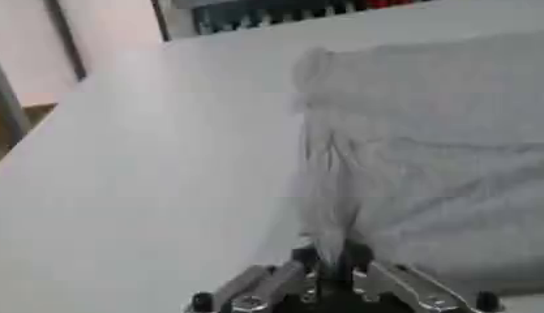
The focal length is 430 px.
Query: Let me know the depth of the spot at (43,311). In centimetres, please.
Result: 23.8
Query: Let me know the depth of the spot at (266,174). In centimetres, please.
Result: 30.9
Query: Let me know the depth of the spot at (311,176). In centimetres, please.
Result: 27.6
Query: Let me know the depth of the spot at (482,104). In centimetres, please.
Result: 32.9
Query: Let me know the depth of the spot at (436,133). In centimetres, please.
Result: 30.3
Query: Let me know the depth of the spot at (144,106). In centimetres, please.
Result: 45.2
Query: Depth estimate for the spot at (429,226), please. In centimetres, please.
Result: 21.3
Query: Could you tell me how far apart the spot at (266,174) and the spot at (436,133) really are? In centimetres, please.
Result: 12.6
